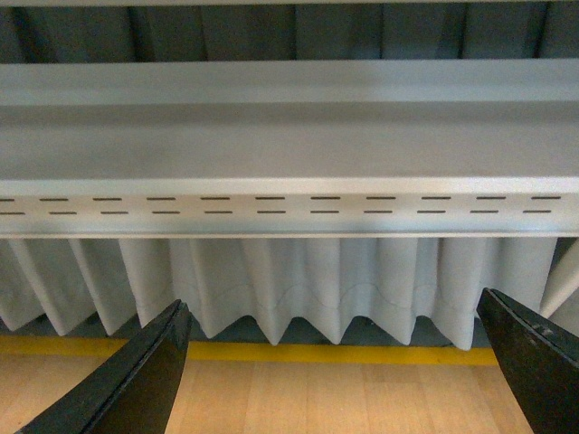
Input: Checking: how far is pixel (499, 312) from my camera right now? I need it in cm. A rough figure will do. Answer in a sentence.
Output: The distance from the camera to pixel (499, 312) comes out to 9 centimetres.
Input: Pixel (87, 247) from pixel (499, 312), distance? I need it in cm. A rough figure will do. Answer in a sentence.
Output: Measured point to point, pixel (87, 247) and pixel (499, 312) are 80 centimetres apart.
Input: How far does pixel (176, 291) lie from the point of view of this shot? I need it in cm. A rough figure will do. Answer in a sentence.
Output: The camera is separated from pixel (176, 291) by 81 centimetres.
Input: So how far away from us is pixel (403, 364) in this picture? I need it in cm. A rough figure will do. Answer in a sentence.
Output: Pixel (403, 364) is at a depth of 76 centimetres.
Input: Verify: pixel (336, 290) has smaller depth from the camera than pixel (128, 22). (Y/N)
Output: N
Input: In three-dimensional space, how far apart are pixel (403, 364) and pixel (381, 57)? I need it in cm. A rough figure will do. Answer in a sentence.
Output: As the crow flies, pixel (403, 364) to pixel (381, 57) is 61 centimetres.
Input: In this image, which is closer: pixel (87, 247) or pixel (381, 57)? Answer in a sentence.
Output: Of pixel (87, 247) and pixel (381, 57), nearest the camera position is pixel (381, 57).
Input: Please estimate how far pixel (336, 290) lies from pixel (128, 22). I need it in cm. A rough figure will do. Answer in a sentence.
Output: Measured in 3D, the distance from pixel (336, 290) to pixel (128, 22) is 61 centimetres.
